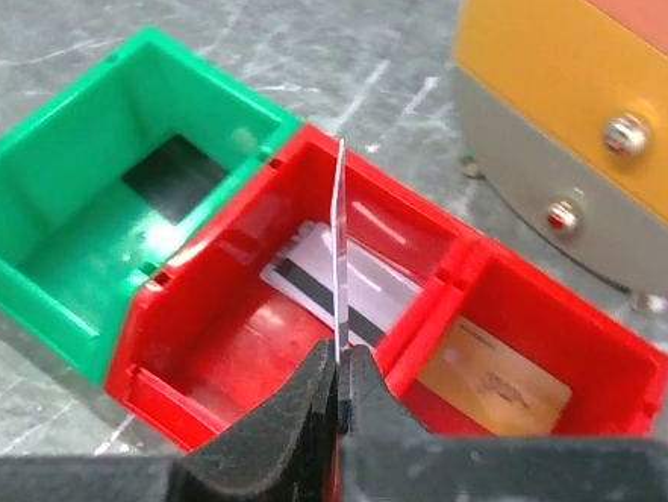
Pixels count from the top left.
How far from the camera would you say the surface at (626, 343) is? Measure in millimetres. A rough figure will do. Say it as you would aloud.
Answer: Two hundred ninety-seven millimetres.
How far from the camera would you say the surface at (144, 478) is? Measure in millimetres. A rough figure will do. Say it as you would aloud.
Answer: Thirty-three millimetres.
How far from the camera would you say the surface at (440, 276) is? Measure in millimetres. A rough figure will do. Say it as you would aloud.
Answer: Three hundred eleven millimetres.
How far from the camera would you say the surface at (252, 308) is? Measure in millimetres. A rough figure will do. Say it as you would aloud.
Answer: Three hundred seventy-two millimetres.
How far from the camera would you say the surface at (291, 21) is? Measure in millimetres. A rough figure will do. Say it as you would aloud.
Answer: Four hundred ninety-nine millimetres.
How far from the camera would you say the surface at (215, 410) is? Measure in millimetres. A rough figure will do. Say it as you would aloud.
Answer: Three hundred forty-four millimetres.
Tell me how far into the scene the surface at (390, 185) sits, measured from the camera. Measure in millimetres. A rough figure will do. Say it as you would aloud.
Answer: Three hundred thirty-three millimetres.
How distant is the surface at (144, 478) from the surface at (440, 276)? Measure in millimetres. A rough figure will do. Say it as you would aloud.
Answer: Two hundred eighty-six millimetres.
